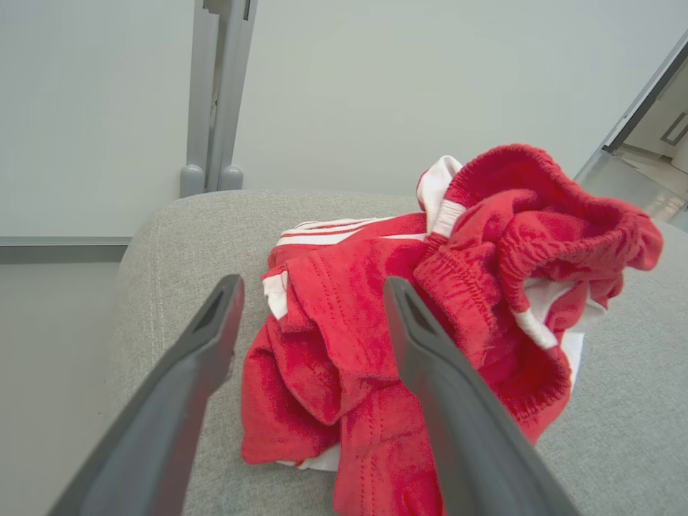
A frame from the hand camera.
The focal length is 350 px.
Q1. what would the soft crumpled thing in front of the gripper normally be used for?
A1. wearing

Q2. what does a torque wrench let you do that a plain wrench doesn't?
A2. it lets you tighten a bolt to a specific torque.

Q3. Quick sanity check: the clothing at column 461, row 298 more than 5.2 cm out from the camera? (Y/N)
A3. Y

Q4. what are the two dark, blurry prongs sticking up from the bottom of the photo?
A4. the gripper's fingers

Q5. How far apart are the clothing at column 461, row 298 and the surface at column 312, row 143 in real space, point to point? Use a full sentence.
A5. In the real scene, the clothing at column 461, row 298 and the surface at column 312, row 143 are separated by 57.0 cm, point to point.

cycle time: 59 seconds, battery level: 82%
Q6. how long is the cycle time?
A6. the cycle time is 59 seconds.

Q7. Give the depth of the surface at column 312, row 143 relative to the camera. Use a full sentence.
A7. The photo places the surface at column 312, row 143 at a depth of 63.8 cm.

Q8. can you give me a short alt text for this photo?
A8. a gripper reaches toward a crumpled red and white garment on a grey fabric surface.

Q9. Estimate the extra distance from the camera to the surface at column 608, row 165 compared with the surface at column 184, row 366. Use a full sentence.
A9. The difference in camera distance, the surface at column 608, row 165 minus the surface at column 184, row 366, is 339.1 cm.

